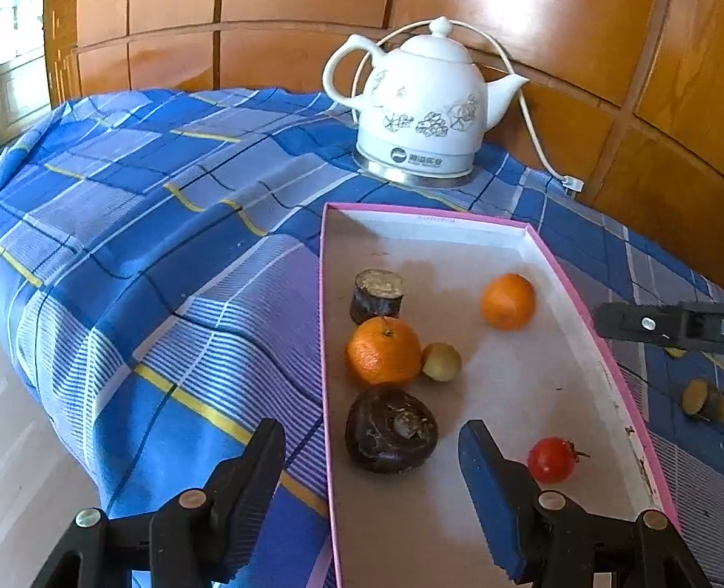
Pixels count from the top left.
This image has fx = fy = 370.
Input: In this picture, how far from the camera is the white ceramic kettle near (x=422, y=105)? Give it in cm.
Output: 34.9 cm or so.
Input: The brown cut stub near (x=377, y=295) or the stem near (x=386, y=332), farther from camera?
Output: It would be the brown cut stub.
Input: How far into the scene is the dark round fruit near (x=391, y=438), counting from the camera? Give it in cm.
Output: Close to 15.9 cm.
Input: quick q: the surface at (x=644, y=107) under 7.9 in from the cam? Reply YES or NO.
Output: NO
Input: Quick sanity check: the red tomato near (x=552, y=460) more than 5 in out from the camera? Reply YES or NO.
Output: YES
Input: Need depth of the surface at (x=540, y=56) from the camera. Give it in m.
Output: Maybe 0.410 m.
